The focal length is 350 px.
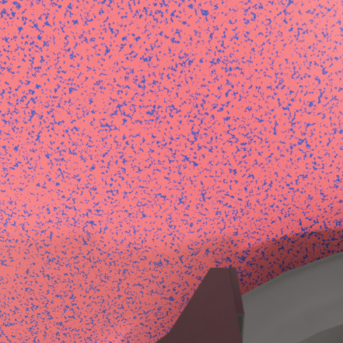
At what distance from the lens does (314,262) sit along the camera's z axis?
138mm

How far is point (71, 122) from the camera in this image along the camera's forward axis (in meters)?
0.15

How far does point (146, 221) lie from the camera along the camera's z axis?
16.4 centimetres

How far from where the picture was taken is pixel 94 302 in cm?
18.0

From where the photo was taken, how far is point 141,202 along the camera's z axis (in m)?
0.16

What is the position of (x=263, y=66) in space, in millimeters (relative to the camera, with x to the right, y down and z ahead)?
(37, -42, 139)

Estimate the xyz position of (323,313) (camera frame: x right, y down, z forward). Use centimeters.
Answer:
(7.4, 6.9, 16.4)

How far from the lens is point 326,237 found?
16.1cm

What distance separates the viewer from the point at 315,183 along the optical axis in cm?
15.3

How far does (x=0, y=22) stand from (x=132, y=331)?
0.507 feet

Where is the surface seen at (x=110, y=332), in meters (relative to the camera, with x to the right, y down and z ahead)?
(-0.031, 0.084, 0.186)

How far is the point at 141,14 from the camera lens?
0.14 meters

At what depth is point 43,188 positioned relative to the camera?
0.533 ft
